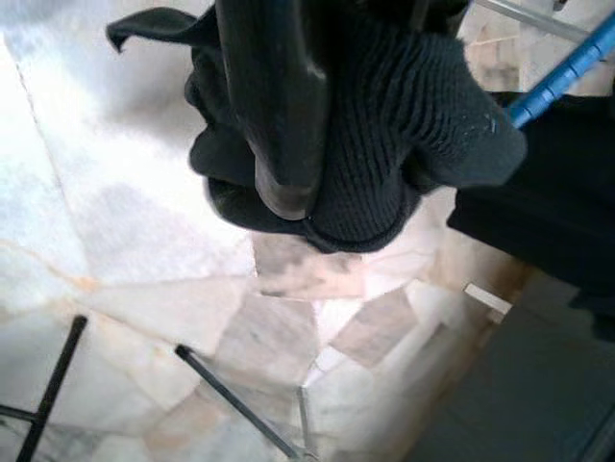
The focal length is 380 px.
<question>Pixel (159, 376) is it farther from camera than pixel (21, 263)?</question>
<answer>Yes</answer>
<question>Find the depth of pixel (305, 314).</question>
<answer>100.5 centimeters</answer>
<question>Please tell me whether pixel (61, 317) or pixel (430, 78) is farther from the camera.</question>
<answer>Pixel (61, 317)</answer>
